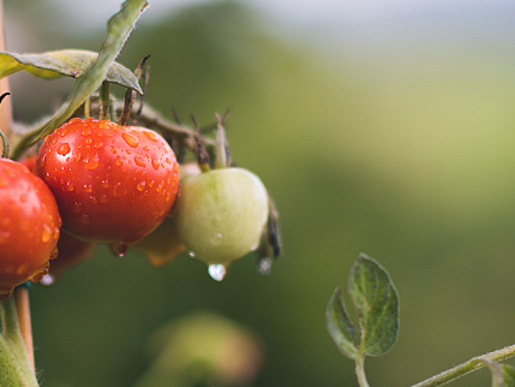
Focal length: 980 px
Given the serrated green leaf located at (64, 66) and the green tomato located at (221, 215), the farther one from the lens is the green tomato.
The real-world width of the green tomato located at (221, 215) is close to 3.2 cm.
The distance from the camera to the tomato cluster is 31.3 cm.
